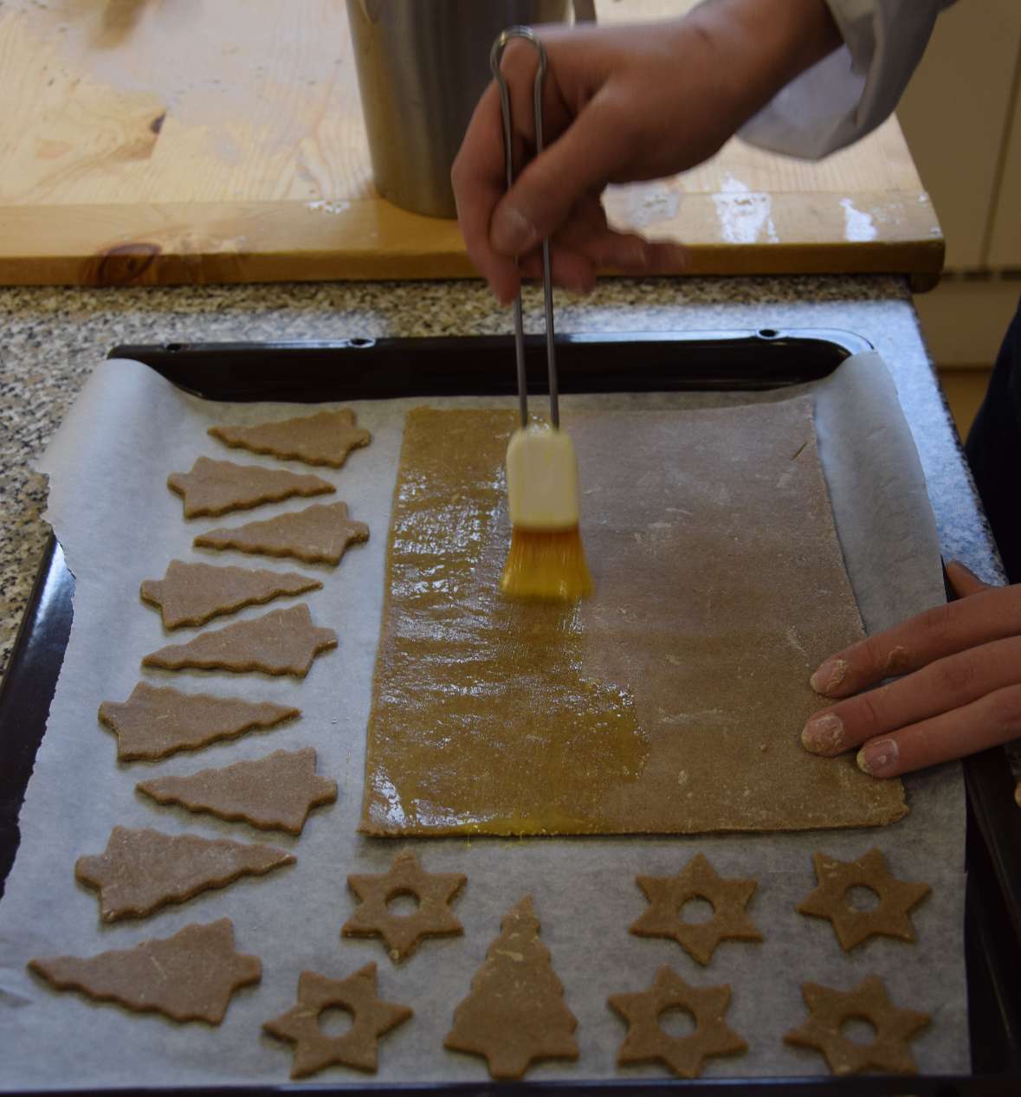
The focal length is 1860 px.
Prompt: Which is of larger size, the metal wire handle loop or the brown cookie dough at (163, 973)?
A. the metal wire handle loop B. the brown cookie dough
Response: A. the metal wire handle loop

Prompt: how far the pastry brush at (538, 439) from the brown cookie dough at (163, 973)
A. 0.13 metres B. 0.54 metres C. 1.11 metres D. 0.27 metres
Response: D. 0.27 metres

Prompt: 0.3 metres wide hole, the rolled dough sheet at (625, 650) pass or not
A. Yes B. No
Response: A. Yes

Prompt: Let me know the length of the pastry brush.
A. 1.20 metres B. 2.62 metres C. 0.55 metres D. 0.25 metres
Response: D. 0.25 metres

Prompt: How far is the metal wire handle loop from where the picture was taken?
A. 1.23 metres B. 0.50 metres C. 1.92 metres D. 0.78 metres
Response: D. 0.78 metres

